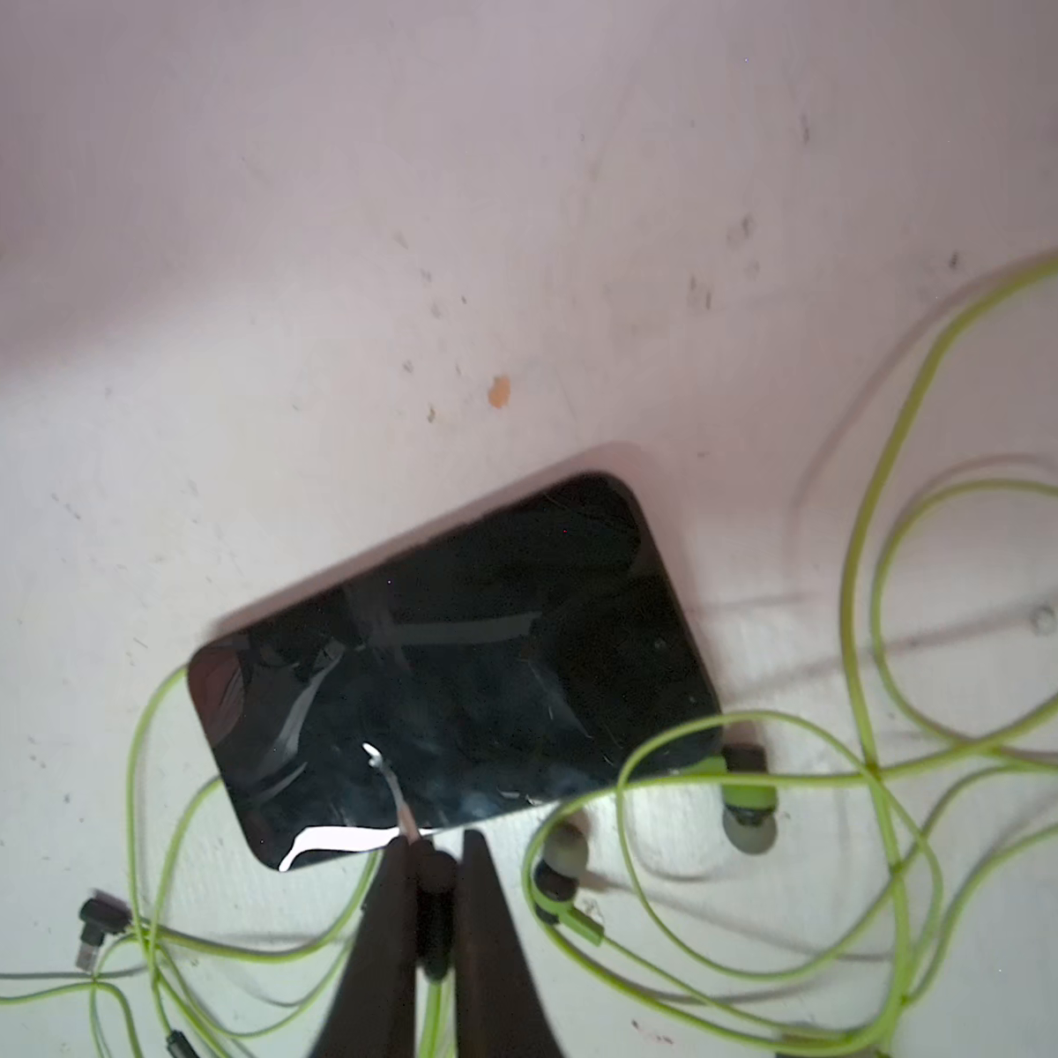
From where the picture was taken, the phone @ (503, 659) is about 16 centimeters away.
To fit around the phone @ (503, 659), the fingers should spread 7 centimeters.
